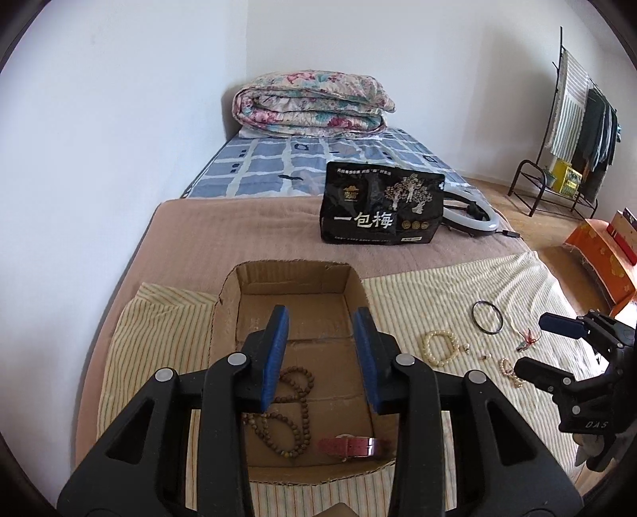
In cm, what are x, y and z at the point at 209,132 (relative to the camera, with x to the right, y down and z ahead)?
(-41.6, -44.8, 78.2)

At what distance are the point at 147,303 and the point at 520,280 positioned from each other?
711mm

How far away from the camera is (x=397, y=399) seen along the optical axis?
61mm

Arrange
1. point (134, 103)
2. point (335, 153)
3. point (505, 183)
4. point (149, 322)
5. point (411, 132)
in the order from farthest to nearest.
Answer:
point (505, 183) > point (411, 132) > point (335, 153) > point (134, 103) > point (149, 322)

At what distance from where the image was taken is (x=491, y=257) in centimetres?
45.6

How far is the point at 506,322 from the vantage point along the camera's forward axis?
326 mm

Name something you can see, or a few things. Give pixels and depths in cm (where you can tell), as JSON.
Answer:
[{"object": "folded floral quilt", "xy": [314, 103], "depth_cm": 94.8}, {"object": "cream bead bracelet", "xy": [439, 348]}, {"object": "open cardboard box", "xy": [227, 302], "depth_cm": 28.9}, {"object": "brown wooden bead necklace", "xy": [288, 424]}, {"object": "small red charm", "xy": [527, 341]}, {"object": "black ring bangle", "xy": [487, 316]}]

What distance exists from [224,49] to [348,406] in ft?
4.066

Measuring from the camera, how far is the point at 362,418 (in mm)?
226

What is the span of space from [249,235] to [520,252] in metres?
0.656

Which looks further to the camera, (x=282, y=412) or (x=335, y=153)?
(x=335, y=153)

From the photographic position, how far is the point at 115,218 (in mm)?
335

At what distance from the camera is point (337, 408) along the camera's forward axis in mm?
234

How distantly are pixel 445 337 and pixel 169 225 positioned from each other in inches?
21.93

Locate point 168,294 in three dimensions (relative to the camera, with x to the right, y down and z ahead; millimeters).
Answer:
(-237, 69, 328)

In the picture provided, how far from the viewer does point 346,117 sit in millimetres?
1010

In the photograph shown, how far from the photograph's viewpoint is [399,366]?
0.237ft

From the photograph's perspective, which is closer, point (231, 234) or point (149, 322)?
point (149, 322)
